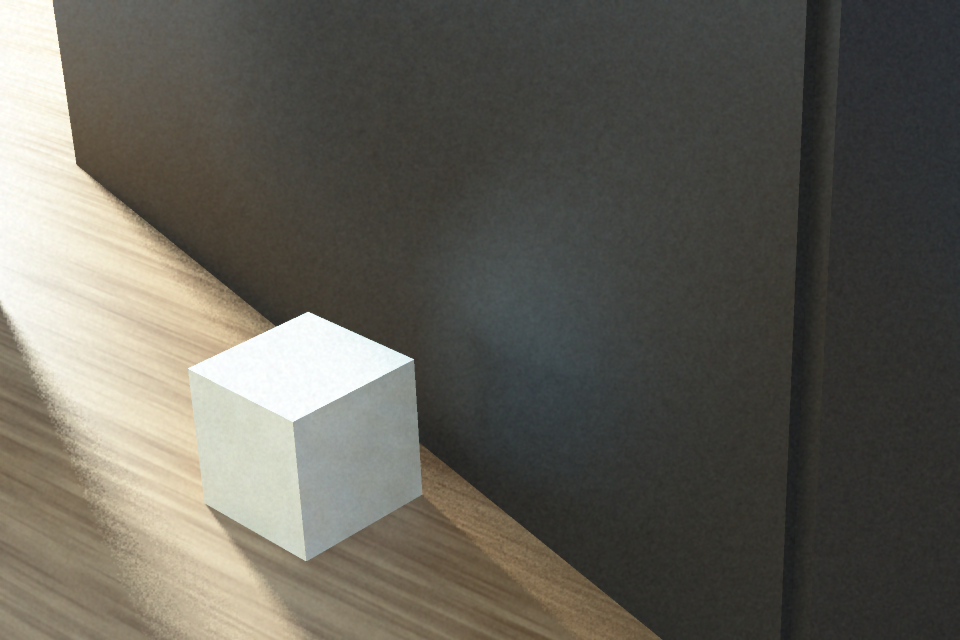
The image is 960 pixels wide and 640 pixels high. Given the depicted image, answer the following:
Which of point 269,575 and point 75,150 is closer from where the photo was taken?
point 269,575

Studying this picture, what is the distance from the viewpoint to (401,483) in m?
0.609

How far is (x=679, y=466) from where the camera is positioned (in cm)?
51.3

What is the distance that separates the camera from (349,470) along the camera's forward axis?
58.9 cm

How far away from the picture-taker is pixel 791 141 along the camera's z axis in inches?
17.09

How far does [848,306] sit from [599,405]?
10.7cm

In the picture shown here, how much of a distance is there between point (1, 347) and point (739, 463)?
13.21 inches

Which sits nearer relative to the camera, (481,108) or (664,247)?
(664,247)

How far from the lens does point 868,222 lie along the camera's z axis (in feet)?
1.454

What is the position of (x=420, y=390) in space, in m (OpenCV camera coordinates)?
(-0.020, 0.023, 0.634)

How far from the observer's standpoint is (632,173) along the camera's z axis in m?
0.492

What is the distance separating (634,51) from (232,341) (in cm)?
28.2

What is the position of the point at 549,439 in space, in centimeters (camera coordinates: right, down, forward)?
(2.0, 3.5, 56.9)

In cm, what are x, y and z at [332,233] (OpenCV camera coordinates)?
(-5.0, -2.9, 65.8)

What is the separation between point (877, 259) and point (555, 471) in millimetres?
152

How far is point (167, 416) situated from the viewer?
2.192 feet

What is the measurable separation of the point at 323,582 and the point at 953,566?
0.605 feet

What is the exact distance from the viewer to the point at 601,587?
0.568 meters

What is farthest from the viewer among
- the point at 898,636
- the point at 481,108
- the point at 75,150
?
the point at 75,150

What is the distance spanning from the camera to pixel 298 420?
1.856 feet

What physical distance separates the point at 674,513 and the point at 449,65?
0.144m

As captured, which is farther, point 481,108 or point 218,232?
point 218,232

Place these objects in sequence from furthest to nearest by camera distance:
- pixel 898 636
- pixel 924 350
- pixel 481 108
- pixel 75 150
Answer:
pixel 75 150 > pixel 481 108 > pixel 898 636 > pixel 924 350
